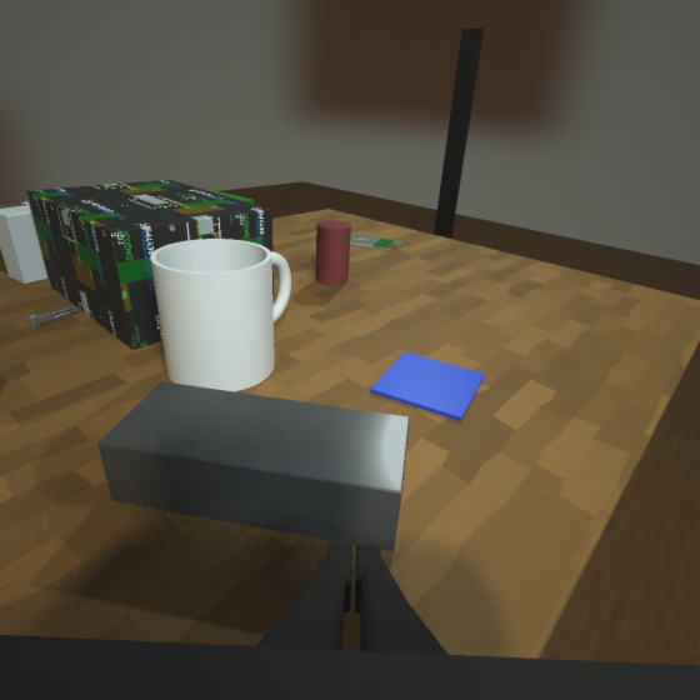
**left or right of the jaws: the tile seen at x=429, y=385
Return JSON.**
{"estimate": "right"}

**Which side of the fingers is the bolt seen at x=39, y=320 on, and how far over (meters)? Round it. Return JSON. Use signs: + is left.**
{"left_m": 0.25}

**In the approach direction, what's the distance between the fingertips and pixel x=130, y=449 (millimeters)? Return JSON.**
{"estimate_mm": 67}

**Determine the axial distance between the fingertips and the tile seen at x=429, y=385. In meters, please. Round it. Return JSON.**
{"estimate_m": 0.19}

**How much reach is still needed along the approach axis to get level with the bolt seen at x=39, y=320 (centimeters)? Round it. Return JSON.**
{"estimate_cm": 23}

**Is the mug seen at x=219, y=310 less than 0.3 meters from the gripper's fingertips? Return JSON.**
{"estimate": true}

